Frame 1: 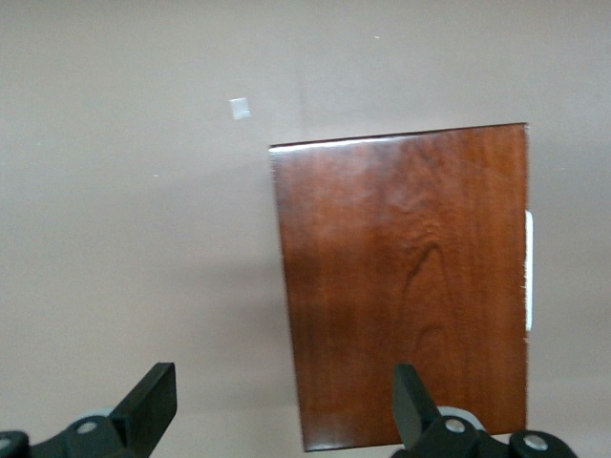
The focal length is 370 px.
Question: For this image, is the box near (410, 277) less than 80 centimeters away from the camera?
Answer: yes

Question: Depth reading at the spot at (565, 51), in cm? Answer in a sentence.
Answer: The photo places the spot at (565, 51) at a depth of 55.2 centimeters.

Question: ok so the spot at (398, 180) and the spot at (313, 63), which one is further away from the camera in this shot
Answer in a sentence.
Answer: Between the spot at (398, 180) and the spot at (313, 63), the more distant from the lens is the spot at (313, 63).

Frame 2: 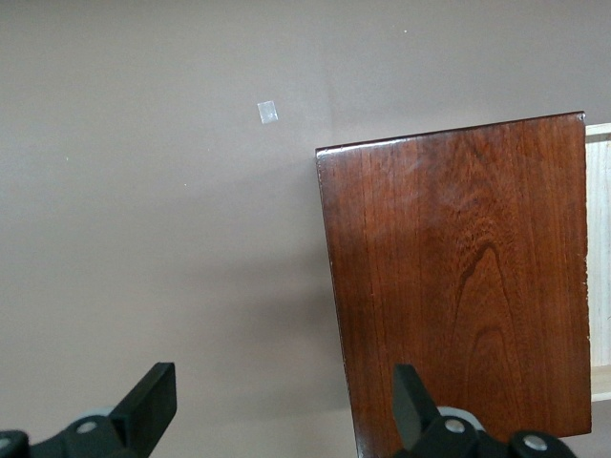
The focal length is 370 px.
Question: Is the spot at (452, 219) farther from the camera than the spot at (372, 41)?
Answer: no

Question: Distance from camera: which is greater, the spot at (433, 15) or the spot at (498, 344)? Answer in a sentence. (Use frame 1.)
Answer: Out of the spot at (433, 15) and the spot at (498, 344), the one further from the camera is the spot at (433, 15).

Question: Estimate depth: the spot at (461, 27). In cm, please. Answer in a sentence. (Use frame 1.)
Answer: The spot at (461, 27) sits 54.5 centimeters from the camera.

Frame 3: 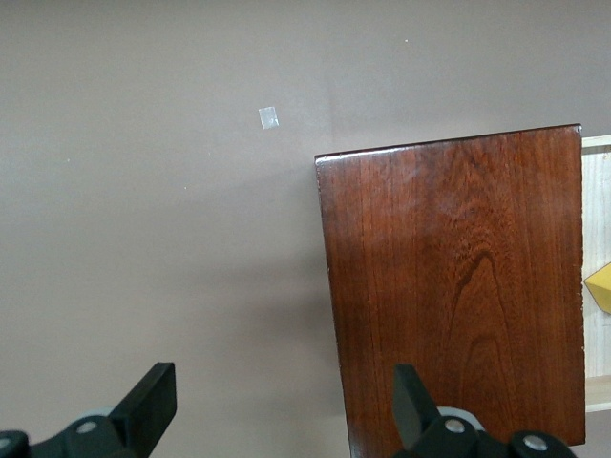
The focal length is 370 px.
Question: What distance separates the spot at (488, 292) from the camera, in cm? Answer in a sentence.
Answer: Measured from the camera, the spot at (488, 292) is 37.4 centimeters away.

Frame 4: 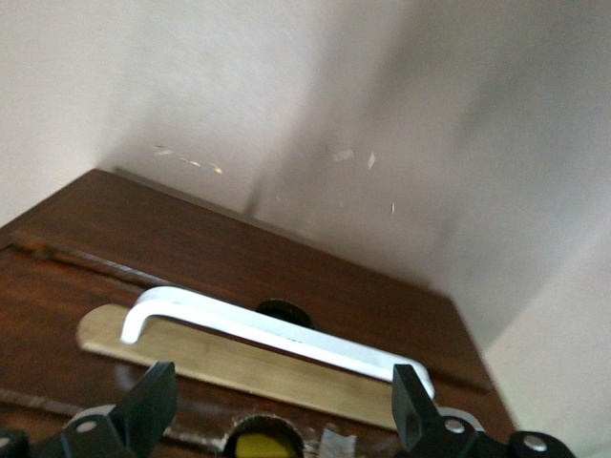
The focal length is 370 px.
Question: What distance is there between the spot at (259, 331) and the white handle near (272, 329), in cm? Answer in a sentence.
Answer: Between the spot at (259, 331) and the white handle near (272, 329), the distance is 0.7 centimeters.

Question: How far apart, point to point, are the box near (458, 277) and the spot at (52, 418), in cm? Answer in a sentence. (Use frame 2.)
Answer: Between the box near (458, 277) and the spot at (52, 418), the distance is 69.1 centimeters.

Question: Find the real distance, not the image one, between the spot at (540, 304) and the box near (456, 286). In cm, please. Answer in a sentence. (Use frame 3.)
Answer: distance from the spot at (540, 304) to the box near (456, 286) is roughly 9.0 centimeters

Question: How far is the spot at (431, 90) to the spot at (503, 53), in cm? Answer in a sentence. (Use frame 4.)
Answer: The distance from the spot at (431, 90) to the spot at (503, 53) is 5.3 centimeters.

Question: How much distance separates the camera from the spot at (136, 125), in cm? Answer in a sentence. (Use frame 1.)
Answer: From the lens, the spot at (136, 125) is about 56.1 centimeters away.

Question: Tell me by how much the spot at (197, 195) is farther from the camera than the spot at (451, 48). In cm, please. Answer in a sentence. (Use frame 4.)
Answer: Relative to the spot at (451, 48), the spot at (197, 195) is further back by 5.2 centimeters.

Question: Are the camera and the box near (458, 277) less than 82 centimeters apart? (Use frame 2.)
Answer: yes

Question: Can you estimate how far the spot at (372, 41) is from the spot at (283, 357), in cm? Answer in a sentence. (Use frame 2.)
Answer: A string stretched from the spot at (283, 357) to the spot at (372, 41) would measure 50.5 centimeters.

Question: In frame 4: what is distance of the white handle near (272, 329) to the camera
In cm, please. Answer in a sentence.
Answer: The camera depth at the white handle near (272, 329) is 17.6 centimeters.

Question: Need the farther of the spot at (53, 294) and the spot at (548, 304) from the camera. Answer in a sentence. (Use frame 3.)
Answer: Comparing the spot at (548, 304) and the spot at (53, 294), the more distant object is the spot at (53, 294).

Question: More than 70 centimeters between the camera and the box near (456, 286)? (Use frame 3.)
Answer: no

